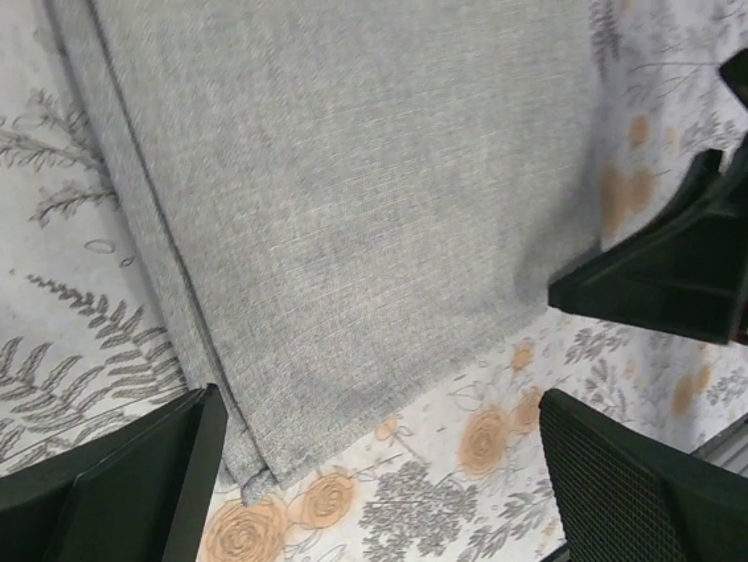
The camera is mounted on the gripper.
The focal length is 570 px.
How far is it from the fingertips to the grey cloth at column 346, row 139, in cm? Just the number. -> 12.5
